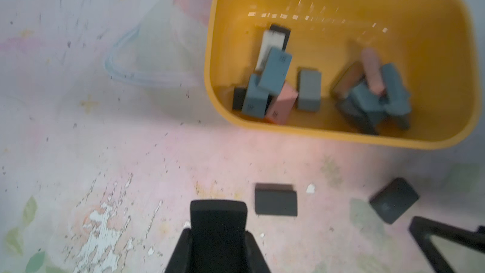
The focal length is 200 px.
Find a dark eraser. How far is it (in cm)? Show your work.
Position in the image: (392, 201)
Edge pixels: (378, 214), (410, 185)
Span in the image = sqrt((410 - 378)**2 + (214 - 185)**2) = 43 px
Actual span ~ 4.6 cm
Depth = focal length * actual span / span in the image = 200 * 4.6 / 43 = 21.4 cm
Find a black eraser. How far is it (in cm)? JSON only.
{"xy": [276, 27], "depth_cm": 24.2}
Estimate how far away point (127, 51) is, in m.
0.265
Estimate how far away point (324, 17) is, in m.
0.254
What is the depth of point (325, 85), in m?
0.244
